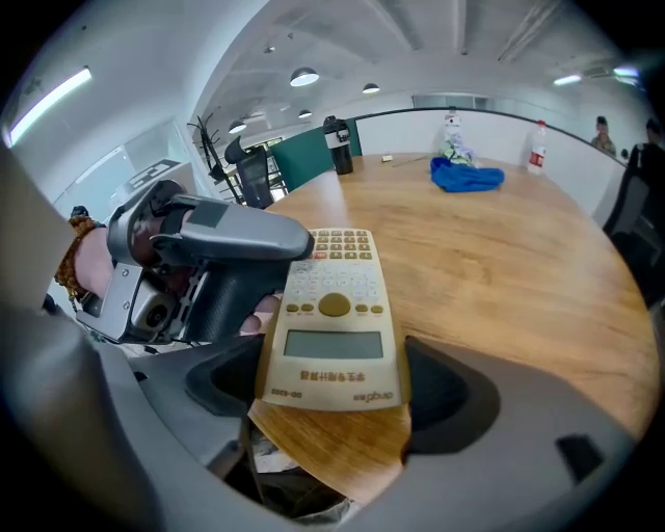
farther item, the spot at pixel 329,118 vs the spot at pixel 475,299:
the spot at pixel 329,118
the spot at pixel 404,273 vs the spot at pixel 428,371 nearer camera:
the spot at pixel 428,371
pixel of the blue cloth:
469,175
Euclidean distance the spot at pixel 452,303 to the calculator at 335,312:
118mm
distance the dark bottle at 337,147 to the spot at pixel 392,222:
403mm
